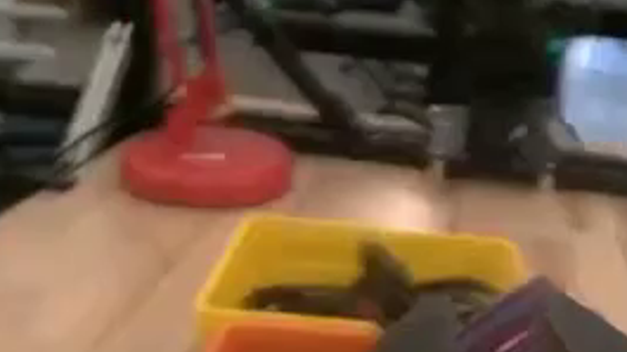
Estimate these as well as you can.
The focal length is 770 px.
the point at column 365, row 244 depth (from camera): 397mm
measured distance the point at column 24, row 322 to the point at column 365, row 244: 203mm
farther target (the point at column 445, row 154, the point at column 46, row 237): the point at column 445, row 154
